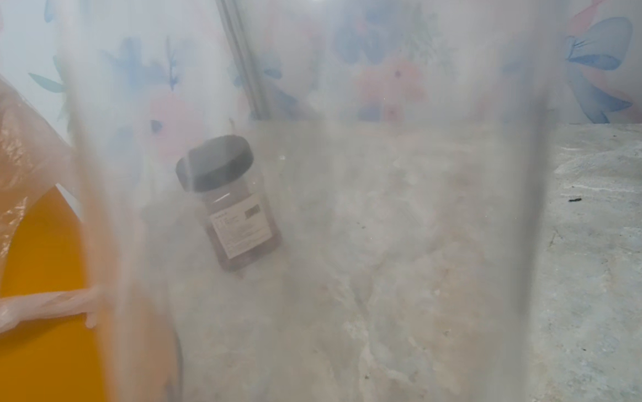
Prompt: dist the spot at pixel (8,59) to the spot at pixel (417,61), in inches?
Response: 20.8 in.

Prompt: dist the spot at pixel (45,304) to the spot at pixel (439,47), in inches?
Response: 17.9 in.

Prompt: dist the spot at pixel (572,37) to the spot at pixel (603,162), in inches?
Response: 7.4 in.

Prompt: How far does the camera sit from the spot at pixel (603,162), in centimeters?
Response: 42.6 cm.

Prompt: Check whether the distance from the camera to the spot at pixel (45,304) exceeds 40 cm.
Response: No.

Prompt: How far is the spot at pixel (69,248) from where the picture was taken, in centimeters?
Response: 23.3 cm.

